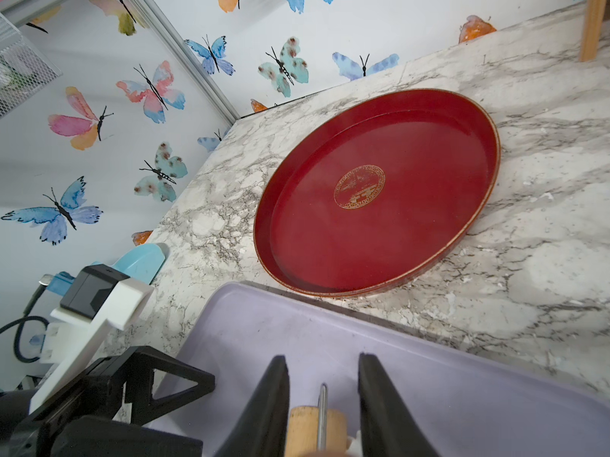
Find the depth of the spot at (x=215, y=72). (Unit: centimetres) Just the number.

73.0

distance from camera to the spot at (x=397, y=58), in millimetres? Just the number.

483

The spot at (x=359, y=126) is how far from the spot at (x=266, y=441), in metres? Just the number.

0.406

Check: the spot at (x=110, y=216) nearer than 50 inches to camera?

Yes

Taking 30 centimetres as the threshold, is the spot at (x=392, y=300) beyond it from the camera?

No

